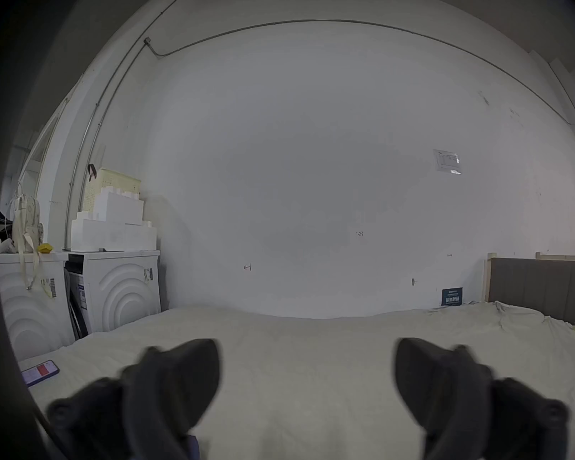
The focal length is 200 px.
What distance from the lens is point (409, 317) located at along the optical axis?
2.810 ft

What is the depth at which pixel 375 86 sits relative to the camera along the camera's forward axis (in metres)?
1.161

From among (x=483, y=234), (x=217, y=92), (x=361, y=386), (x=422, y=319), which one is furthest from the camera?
(x=217, y=92)

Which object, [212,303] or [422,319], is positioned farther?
[212,303]

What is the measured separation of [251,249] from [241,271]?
0.145 m

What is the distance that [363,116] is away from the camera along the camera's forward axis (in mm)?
1153

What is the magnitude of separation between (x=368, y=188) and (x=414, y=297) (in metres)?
0.712

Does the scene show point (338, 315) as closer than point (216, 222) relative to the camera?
Yes

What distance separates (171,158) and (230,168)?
0.548 meters

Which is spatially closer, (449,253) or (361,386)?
(361,386)

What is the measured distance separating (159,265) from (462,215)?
2110 millimetres

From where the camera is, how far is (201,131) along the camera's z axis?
4.336ft

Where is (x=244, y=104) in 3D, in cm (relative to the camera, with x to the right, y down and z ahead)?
(-32.7, -91.3, 129.0)

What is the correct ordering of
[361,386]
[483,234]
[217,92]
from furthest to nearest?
[217,92] → [483,234] → [361,386]

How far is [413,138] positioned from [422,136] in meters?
0.084

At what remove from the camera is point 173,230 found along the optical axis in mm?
1273

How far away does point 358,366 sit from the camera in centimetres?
49.2

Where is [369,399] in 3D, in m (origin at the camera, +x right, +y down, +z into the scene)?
(0.184, 0.396, 0.336)

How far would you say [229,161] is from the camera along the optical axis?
4.118 feet

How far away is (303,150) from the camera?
1186mm

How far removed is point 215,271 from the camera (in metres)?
1.192

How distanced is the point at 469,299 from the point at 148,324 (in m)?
1.862

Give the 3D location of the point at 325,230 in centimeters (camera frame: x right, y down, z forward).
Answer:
(21.1, -0.1, 111.7)
